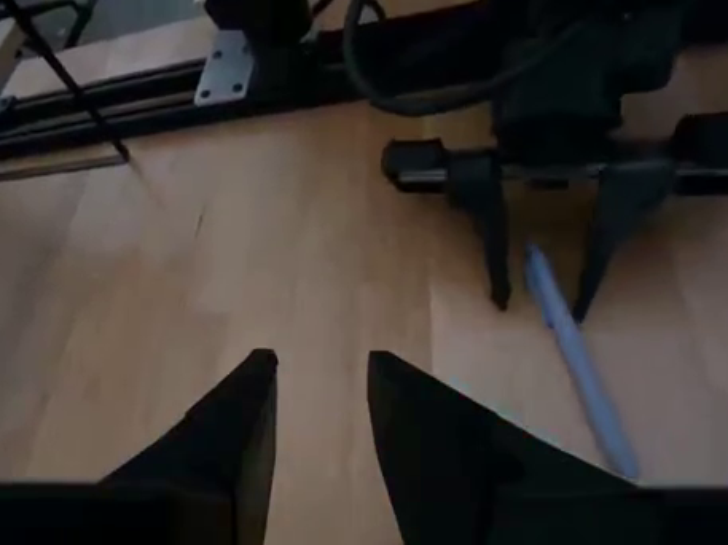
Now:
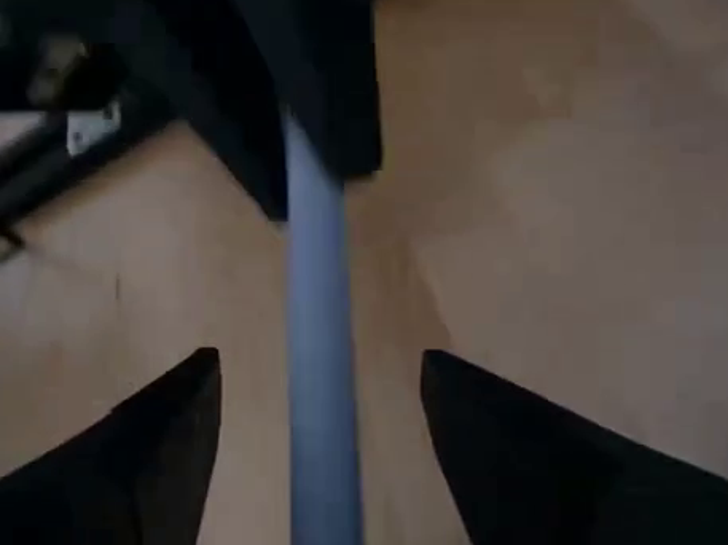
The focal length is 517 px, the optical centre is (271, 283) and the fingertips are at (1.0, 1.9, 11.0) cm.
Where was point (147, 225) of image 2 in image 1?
[239, 185]
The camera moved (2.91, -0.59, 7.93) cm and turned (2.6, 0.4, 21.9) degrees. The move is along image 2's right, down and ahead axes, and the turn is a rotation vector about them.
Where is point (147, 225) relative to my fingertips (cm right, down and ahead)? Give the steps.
In image 1: (239, 185)
Lens distortion: small
With the camera's turn undone = (239, 185) rotated by (-2.6, -0.4, -21.9) degrees = (206, 228)
Disparity in x = 206 - 147 = 59 px
Pixels from centre = 206 - 271 = -65 px
Depth = (focal length * move right - pixels from centre * move ahead) / disparity = (517 * 2.91 - (-65) * 7.93) / 59 = (1504.47 - (-515.45)) / 59 = 2019.92 / 59 = 34.2 cm
Right of the camera = (x - centre x) * depth / focal length = (147 - 271) * 34.2 / 517 = -8.2 cm
Down from the camera = (y - centre y) * depth / focal length = (225 - 283) * 34.2 / 517 = -3.8 cm
Offset = (right, down, depth) - fingertips = (-8.2, -3.8, 34.2) - (1.0, 1.9, 11.0) = (-9.2, -5.7, 23.2) cm
Would the fingertips close on that exact spot? no
